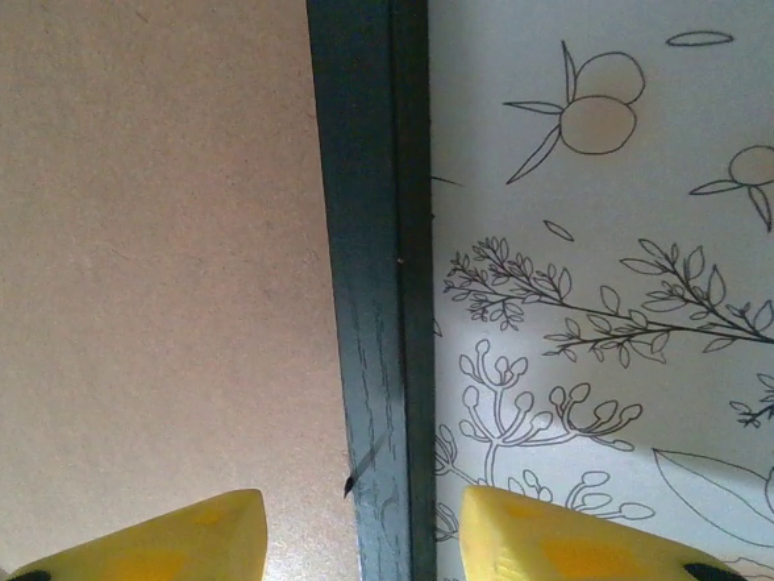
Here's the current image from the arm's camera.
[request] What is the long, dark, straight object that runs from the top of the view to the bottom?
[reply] It appears to be a dark rail or frame edge with a grain-like texture.
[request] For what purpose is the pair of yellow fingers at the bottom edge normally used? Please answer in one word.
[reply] Gripping
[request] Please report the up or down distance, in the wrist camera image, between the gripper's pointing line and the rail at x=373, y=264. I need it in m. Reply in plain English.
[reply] Offset is 0.038 m up.
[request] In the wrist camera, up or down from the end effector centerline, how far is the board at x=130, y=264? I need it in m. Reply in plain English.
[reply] It's 0.022 m up.
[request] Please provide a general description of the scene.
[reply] A dark strip runs from the top to the bottom of the view, separating a plain brown surface on the left from a pale surface on the right. The pale surface is decorated with line drawings of leaves, sprigs and round fruit or berries. Two yellow fingertips extend into the view from the bottom edge.
